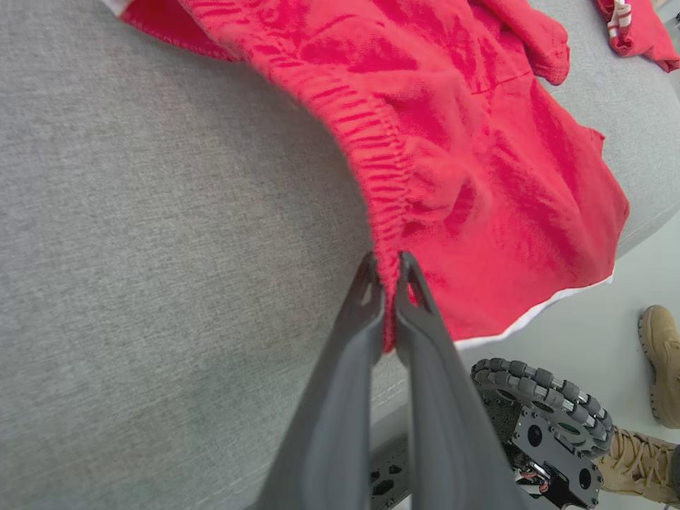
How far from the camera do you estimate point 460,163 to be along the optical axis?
17.3 centimetres

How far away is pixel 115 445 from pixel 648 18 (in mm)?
588

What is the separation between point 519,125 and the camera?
8.55 inches

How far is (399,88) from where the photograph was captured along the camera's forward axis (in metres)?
0.158

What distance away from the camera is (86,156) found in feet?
0.417

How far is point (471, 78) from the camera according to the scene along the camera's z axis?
199mm

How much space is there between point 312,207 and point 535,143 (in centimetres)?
17.0

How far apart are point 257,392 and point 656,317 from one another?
1086 millimetres

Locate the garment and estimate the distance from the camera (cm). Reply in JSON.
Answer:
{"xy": [478, 142], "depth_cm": 19.4}

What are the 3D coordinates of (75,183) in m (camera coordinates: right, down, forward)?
(-0.090, -0.025, 0.125)

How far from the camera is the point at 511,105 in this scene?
0.216 metres

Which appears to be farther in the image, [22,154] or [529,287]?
[529,287]

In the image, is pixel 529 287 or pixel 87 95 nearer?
pixel 87 95

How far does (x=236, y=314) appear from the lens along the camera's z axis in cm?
14.0

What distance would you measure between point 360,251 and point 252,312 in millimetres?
54

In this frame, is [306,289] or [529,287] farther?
[529,287]

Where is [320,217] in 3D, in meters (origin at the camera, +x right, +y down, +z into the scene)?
(-0.008, -0.017, 0.156)

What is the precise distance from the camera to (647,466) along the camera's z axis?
0.515 m
